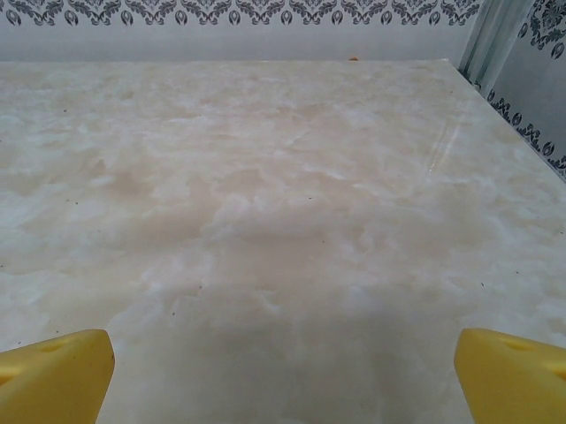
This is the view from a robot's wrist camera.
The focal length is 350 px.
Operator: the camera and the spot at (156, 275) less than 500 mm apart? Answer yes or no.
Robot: yes
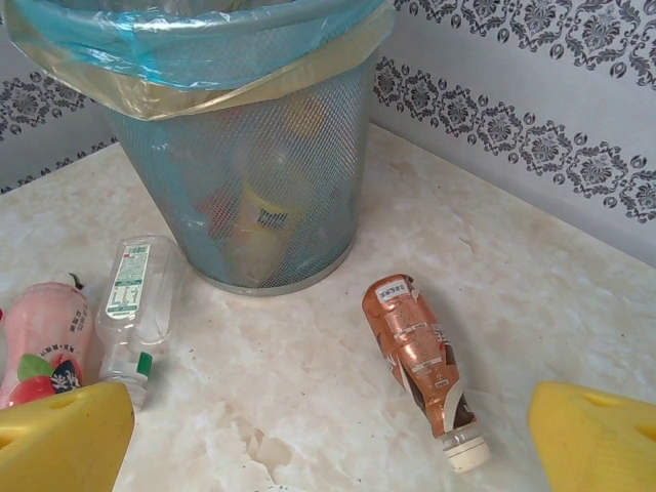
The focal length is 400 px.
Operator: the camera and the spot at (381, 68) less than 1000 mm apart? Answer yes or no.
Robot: yes
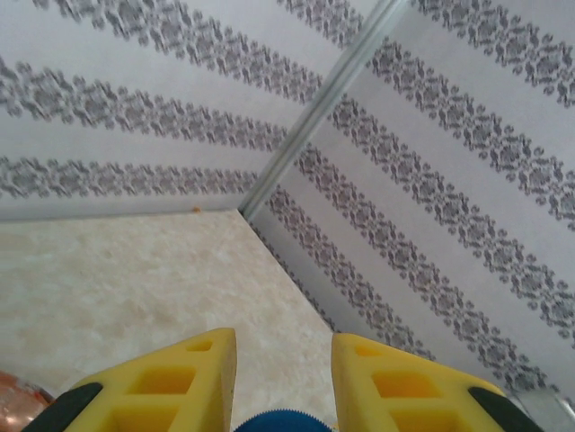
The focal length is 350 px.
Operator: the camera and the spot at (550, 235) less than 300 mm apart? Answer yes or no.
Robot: no
